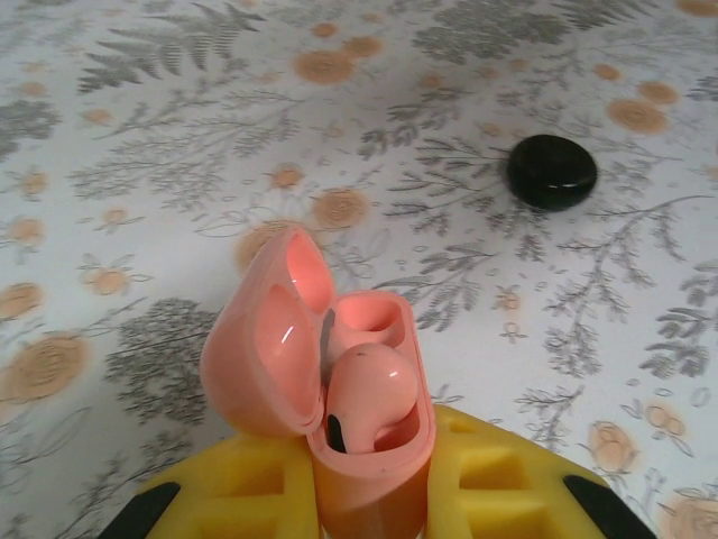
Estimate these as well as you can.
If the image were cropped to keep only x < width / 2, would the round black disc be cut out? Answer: yes
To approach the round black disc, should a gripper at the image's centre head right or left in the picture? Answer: right
